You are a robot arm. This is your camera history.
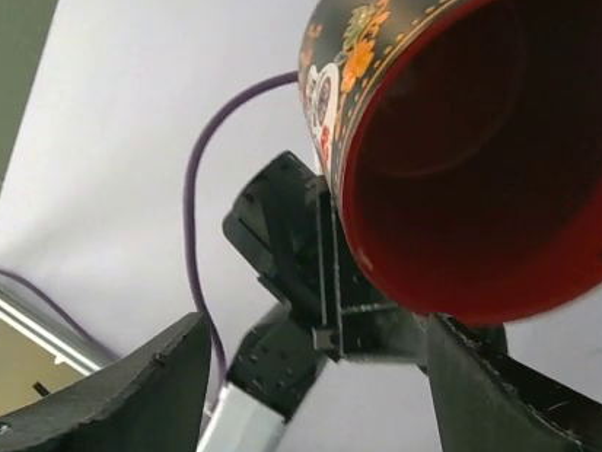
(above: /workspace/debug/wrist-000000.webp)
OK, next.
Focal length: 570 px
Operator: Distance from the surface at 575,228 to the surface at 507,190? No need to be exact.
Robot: 3 cm.
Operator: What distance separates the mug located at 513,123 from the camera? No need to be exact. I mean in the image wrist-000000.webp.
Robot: 21 cm.
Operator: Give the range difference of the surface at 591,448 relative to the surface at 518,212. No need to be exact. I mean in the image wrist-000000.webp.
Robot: -13 cm.
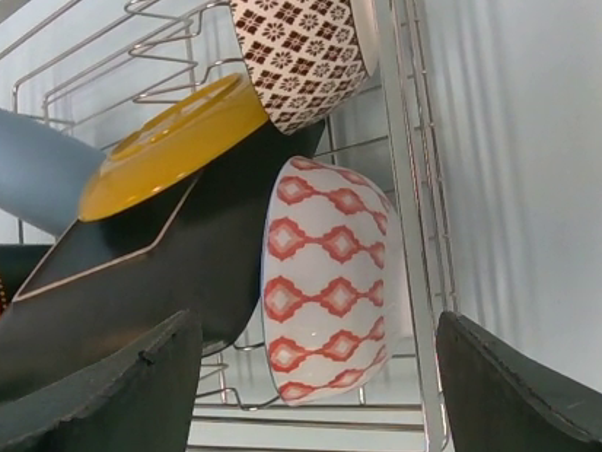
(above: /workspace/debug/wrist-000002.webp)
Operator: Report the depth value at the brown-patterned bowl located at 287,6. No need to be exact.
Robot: 26 cm.
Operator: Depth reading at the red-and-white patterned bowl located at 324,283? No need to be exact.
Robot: 22 cm.
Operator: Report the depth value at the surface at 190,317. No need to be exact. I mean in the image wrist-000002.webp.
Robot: 14 cm.
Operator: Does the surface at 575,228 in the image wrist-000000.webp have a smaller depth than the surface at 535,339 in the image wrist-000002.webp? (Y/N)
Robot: Y.
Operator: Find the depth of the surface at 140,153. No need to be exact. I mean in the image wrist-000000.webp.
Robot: 74 cm.
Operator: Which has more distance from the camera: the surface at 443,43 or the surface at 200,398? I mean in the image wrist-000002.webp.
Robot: The surface at 200,398.
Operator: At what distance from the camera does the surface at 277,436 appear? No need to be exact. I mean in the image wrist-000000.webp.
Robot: 40 cm.
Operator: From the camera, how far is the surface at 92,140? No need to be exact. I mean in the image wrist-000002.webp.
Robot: 51 cm.
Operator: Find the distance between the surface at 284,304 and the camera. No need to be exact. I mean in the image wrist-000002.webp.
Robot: 22 cm.
